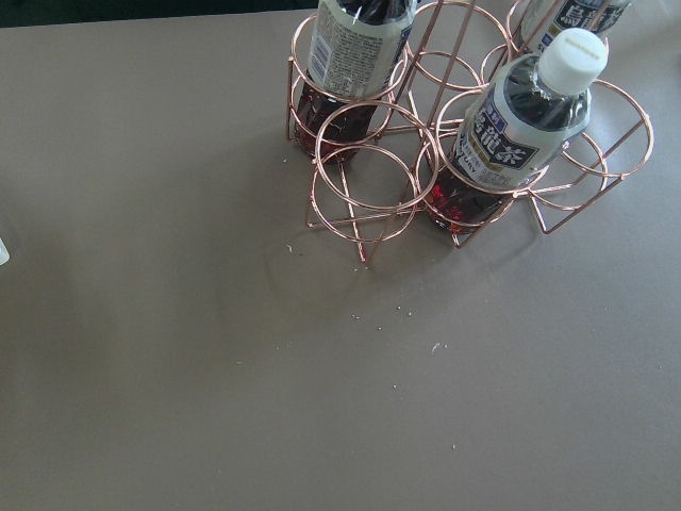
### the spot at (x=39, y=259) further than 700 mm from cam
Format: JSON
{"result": false}

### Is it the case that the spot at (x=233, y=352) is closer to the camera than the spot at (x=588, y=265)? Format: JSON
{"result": true}

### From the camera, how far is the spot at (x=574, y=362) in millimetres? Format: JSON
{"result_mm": 430}

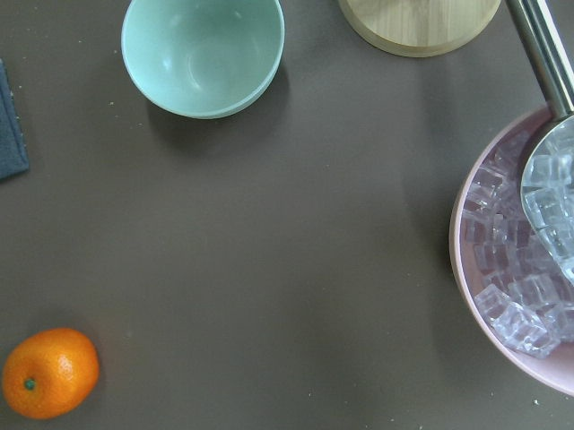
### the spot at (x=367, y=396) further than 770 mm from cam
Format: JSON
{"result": false}

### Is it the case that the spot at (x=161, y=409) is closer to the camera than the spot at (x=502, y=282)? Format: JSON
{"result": false}

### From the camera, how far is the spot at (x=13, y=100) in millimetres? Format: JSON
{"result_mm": 409}

